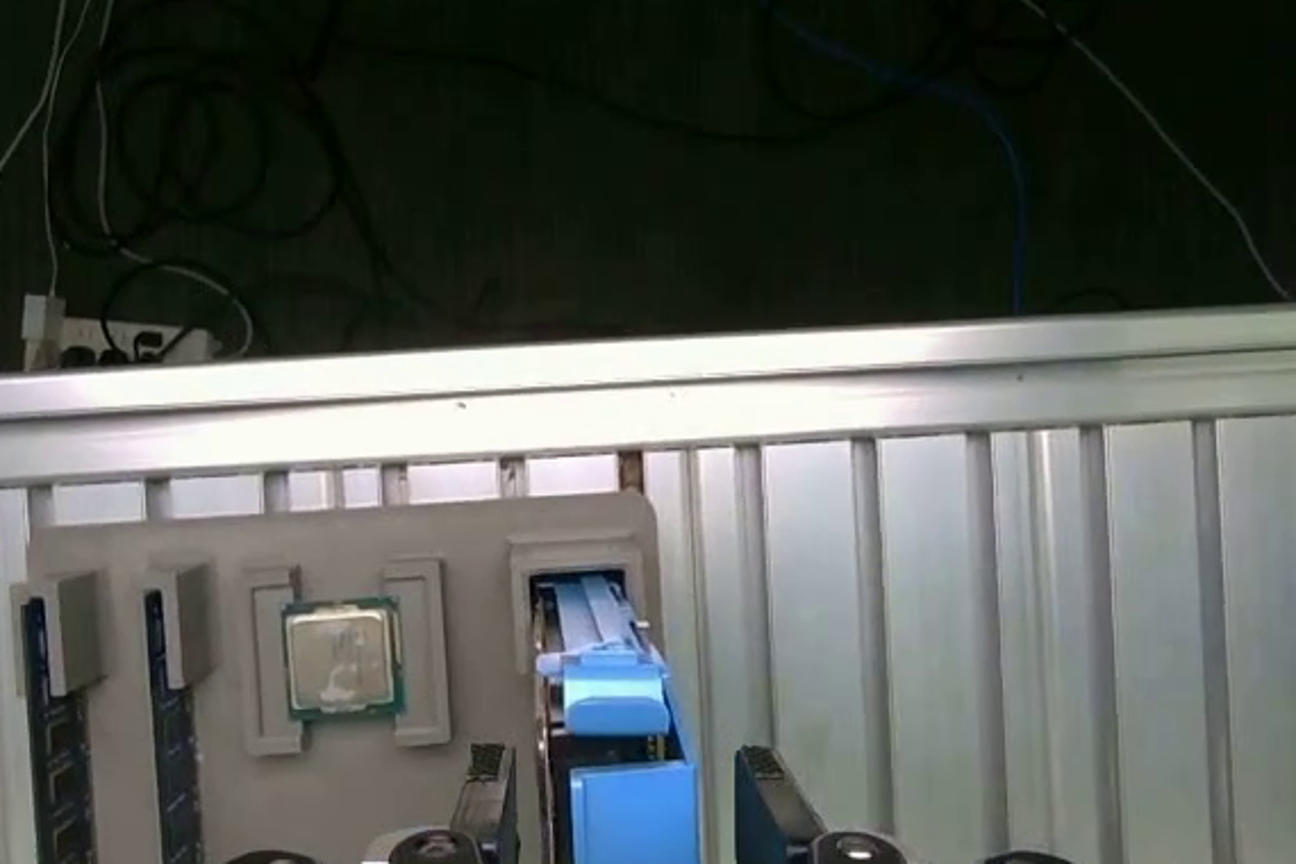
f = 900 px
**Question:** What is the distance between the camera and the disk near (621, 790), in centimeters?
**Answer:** 14.6 centimeters

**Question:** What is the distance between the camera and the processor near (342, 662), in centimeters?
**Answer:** 28.4 centimeters

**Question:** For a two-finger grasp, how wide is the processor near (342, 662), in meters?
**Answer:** 0.036 meters

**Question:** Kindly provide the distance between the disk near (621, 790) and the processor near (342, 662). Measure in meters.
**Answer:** 0.161 meters

